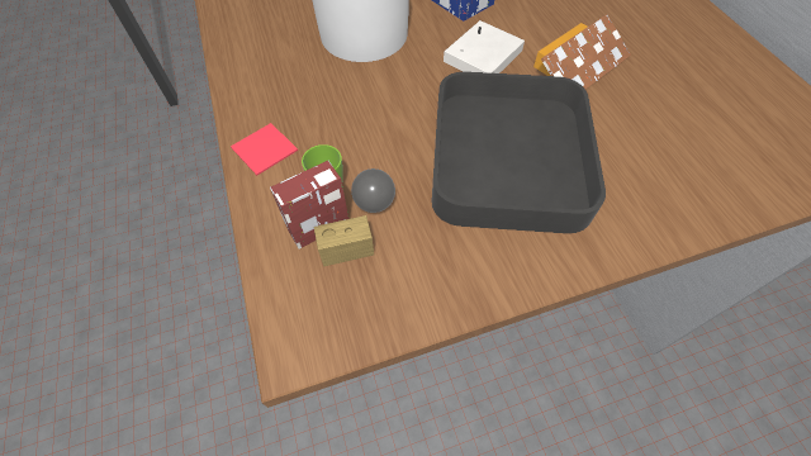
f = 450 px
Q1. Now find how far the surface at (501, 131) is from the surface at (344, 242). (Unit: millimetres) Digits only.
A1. 303

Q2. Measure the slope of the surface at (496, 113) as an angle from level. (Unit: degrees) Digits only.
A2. 0

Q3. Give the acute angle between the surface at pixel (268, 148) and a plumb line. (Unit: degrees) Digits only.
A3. 90

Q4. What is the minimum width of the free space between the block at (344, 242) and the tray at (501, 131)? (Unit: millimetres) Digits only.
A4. 93

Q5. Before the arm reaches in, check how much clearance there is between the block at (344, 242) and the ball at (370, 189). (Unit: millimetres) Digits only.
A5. 20

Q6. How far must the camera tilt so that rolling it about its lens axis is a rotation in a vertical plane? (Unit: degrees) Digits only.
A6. 58

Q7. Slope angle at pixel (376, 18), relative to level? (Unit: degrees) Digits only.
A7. 89

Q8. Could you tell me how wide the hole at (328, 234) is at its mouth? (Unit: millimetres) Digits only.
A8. 16

